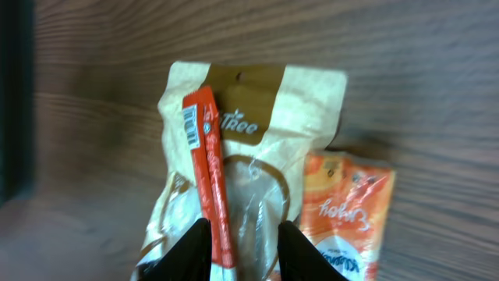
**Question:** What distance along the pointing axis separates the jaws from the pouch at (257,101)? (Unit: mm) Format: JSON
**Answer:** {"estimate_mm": 107}

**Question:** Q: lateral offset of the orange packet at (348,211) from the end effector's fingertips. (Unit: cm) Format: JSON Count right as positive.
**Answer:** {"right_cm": 5.8}

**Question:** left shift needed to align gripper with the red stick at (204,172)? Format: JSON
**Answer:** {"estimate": true}

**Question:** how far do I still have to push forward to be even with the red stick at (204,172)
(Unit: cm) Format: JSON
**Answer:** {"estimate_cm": 8.2}

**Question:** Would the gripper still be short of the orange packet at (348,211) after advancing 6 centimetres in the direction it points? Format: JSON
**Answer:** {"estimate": false}

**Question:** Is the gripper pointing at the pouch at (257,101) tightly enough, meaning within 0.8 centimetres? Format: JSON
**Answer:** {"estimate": false}

